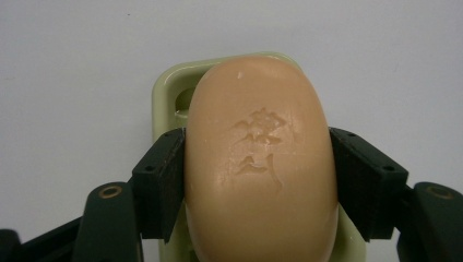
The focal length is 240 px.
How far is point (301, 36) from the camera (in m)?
0.19
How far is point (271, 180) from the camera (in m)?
0.07
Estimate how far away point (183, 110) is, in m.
0.15
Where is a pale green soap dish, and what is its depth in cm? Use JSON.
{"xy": [176, 84], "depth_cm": 13.5}
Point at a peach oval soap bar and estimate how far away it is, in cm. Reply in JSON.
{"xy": [261, 198], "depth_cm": 7.3}
